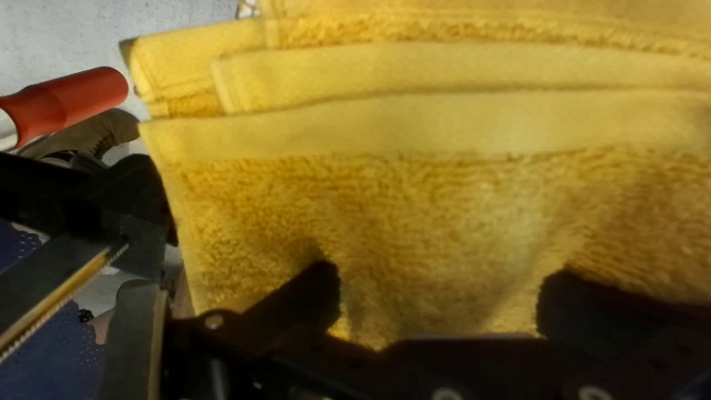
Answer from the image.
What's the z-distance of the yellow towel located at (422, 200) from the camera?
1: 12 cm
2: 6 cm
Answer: 1: 12 cm
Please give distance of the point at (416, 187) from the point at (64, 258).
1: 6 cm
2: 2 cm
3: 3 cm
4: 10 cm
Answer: 4: 10 cm
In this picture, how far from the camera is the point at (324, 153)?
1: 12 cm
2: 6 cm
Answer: 1: 12 cm
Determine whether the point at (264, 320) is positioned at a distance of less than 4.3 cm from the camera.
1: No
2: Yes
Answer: 1: No
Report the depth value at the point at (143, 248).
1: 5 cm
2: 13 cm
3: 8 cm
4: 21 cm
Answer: 2: 13 cm
